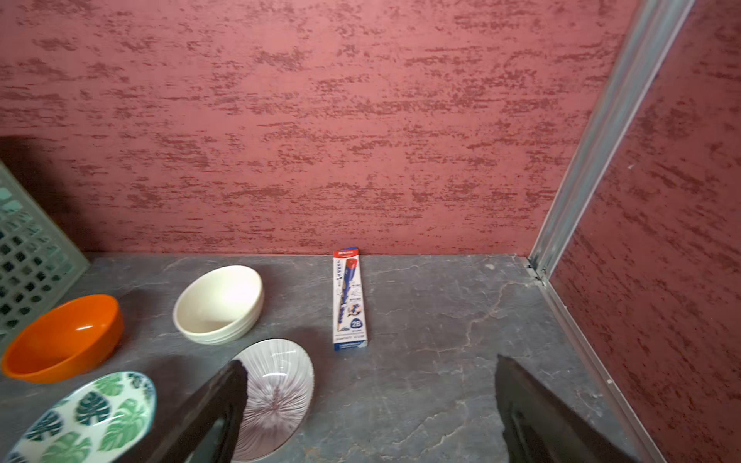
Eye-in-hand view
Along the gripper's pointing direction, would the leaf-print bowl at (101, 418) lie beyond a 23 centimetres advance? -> No.
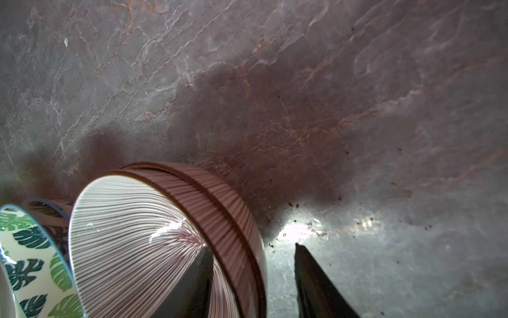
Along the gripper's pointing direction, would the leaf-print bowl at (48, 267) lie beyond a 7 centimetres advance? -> No.
